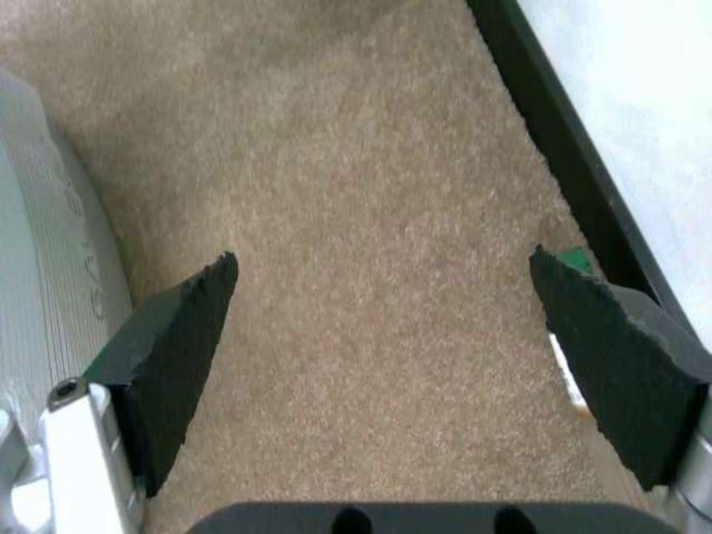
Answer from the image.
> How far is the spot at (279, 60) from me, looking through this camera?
around 40.9 cm
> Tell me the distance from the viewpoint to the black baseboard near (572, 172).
around 31.7 cm
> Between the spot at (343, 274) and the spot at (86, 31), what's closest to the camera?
the spot at (343, 274)
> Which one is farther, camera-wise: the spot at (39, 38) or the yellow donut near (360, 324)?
I don't see the yellow donut anywhere in the frame.
